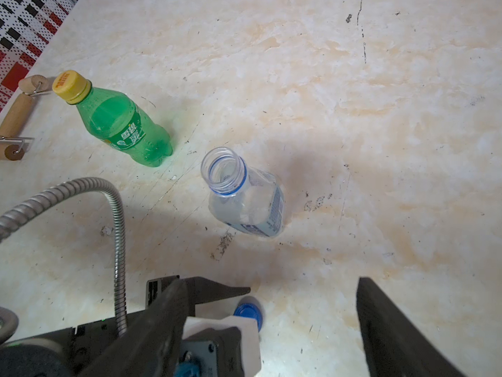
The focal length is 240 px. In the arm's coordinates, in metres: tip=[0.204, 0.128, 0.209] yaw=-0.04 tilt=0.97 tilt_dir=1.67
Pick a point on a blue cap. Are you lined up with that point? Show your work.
Blue cap: at (247, 309)
Where the gripper would land if it went straight down: (309, 297)
Gap right in the image ≈ -0.070 m
Gap up in the image ≈ -0.013 m
Image right, in the arm's axes = (cos(yaw), sin(yaw)) = (cos(-0.04), sin(-0.04)) = (0.999, -0.040)
Image up, in the arm's axes = (-sin(yaw), cos(yaw)) = (0.040, 0.999)
Move = gap right × image right + gap up × image up = -0.070 × (0.999, -0.040) + (-0.013) × (0.040, 0.999) = (-0.070, -0.010) m
Target = tip + move = (0.204, 0.128) + (-0.070, -0.010) = (0.134, 0.118) m
Length of the move = √((-0.070)² + (-0.010)²) = 0.071 m
Lined up (within 0.02 m)? 0.071 ≥ 0.02, so no
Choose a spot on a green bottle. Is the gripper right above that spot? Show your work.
Green bottle: at (115, 120)
Where the gripper would land if it went straight down: (309, 297)
Gap right in the image ≈ -0.217 m
Gap up in the image ≈ 0.175 m
Image right, in the arm's axes = (cos(yaw), sin(yaw)) = (cos(-0.04), sin(-0.04)) = (0.999, -0.040)
Image up, in the arm's axes = (-sin(yaw), cos(yaw)) = (0.040, 0.999)
Move = gap right × image right + gap up × image up = -0.217 × (0.999, -0.040) + 0.175 × (0.040, 0.999) = (-0.210, 0.184) m
Target = tip + move = (0.204, 0.128) + (-0.210, 0.184) = (-0.006, 0.312) m
Length of the move = √((-0.210)² + 0.184²) = 0.279 m
Lined up (within 0.02 m)? 0.279 ≥ 0.02, so no
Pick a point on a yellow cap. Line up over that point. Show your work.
Yellow cap: at (70, 86)
Where the gripper would land if it went straight down: (309, 297)
Gap right in the image ≈ -0.227 m
Gap up in the image ≈ 0.179 m
Image right, in the arm's axes = (cos(yaw), sin(yaw)) = (cos(-0.04), sin(-0.04)) = (0.999, -0.040)
Image up, in the arm's axes = (-sin(yaw), cos(yaw)) = (0.040, 0.999)
Move = gap right × image right + gap up × image up = -0.227 × (0.999, -0.040) + 0.179 × (0.040, 0.999) = (-0.220, 0.188) m
Target = tip + move = (0.204, 0.128) + (-0.220, 0.188) = (-0.016, 0.316) m
Length of the move = √((-0.220)² + 0.188²) = 0.289 m
Lined up before moving (within 0.02 m)? 0.289 ≥ 0.02, so no
